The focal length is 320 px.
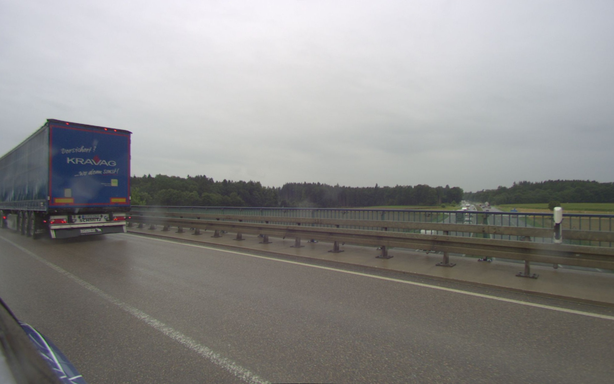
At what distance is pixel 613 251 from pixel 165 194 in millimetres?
11739

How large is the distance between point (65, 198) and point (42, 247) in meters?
1.61

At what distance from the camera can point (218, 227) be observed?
10941 mm

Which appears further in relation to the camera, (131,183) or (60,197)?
(131,183)

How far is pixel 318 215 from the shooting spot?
9477 millimetres

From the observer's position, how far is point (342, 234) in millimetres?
7621

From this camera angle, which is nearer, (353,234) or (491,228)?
(491,228)

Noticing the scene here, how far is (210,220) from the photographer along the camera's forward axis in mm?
11274

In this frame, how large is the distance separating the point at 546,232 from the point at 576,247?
0.51 m

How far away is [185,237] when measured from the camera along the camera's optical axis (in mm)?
11828

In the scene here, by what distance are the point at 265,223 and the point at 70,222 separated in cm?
599

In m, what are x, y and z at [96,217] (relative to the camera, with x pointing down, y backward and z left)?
(0.86, -10.45, 6.75)

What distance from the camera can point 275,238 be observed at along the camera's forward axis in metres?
10.7

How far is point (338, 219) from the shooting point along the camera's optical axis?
9041 millimetres

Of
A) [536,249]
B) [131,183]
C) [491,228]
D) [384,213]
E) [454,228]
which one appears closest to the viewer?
[536,249]

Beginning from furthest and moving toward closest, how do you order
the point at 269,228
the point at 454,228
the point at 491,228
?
1. the point at 269,228
2. the point at 454,228
3. the point at 491,228

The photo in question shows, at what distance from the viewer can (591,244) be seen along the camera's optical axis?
4638 mm

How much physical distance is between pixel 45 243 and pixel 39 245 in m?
0.51

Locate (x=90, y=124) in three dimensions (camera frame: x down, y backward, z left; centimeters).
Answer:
(-207, -1024, 679)

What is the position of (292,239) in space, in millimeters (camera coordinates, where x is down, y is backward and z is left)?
(1533, -10395, 332)

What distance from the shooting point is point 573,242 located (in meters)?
4.82

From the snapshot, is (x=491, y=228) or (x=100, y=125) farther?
(x=100, y=125)

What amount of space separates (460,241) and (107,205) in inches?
411
